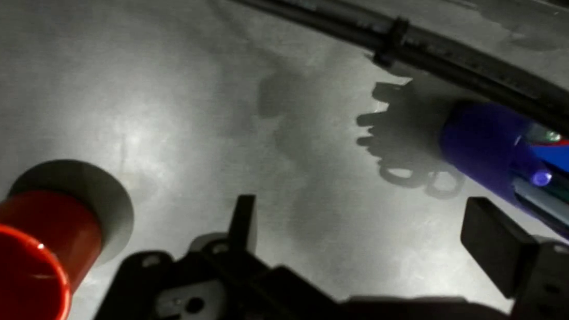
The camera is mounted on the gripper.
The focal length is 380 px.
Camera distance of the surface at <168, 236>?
0.312 m
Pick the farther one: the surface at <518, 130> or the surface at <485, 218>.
The surface at <518, 130>
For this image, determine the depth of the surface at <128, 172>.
0.296 m
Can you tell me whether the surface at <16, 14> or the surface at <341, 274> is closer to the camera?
The surface at <16, 14>
